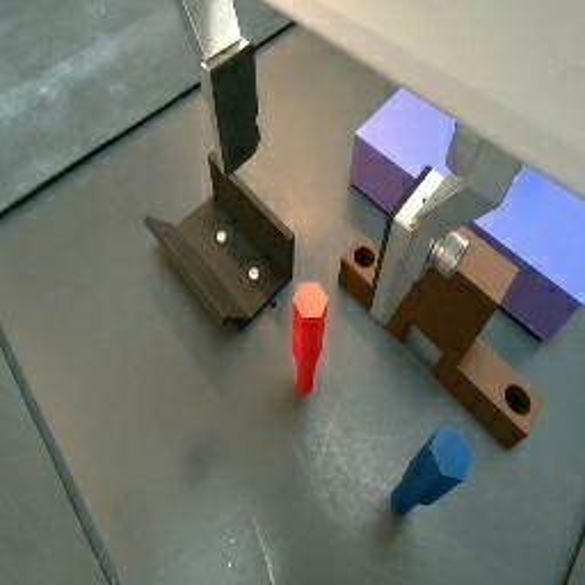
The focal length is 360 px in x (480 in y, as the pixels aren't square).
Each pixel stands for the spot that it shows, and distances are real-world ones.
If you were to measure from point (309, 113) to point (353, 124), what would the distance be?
0.06m

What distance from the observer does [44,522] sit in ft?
0.79

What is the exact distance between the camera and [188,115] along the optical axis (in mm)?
468

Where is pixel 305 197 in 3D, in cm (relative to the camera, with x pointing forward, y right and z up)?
(40.3, 2.1, 8.0)

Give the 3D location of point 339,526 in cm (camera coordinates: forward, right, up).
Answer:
(26.2, 3.9, -13.0)

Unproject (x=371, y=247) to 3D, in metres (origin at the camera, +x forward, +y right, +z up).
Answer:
(0.334, 0.080, 0.031)

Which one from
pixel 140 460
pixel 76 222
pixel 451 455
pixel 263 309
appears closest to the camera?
pixel 451 455

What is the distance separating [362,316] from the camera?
1.110 ft

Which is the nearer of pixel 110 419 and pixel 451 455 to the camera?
pixel 451 455

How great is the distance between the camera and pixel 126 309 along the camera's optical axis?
0.34 metres

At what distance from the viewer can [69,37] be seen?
415mm

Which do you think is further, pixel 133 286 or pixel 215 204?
pixel 215 204

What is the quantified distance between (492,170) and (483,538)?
25.4cm

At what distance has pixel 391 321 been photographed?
32.1cm

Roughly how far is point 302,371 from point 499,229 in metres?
0.20

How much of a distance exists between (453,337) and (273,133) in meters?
0.29

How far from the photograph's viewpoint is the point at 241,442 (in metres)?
0.29

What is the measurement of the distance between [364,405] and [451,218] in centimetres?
22.2

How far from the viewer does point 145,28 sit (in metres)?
0.45

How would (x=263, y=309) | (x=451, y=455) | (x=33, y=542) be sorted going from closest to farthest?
(x=451, y=455)
(x=33, y=542)
(x=263, y=309)

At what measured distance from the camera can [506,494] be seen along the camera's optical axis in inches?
10.68

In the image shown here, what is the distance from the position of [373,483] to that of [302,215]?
0.22m

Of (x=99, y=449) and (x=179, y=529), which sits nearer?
(x=179, y=529)
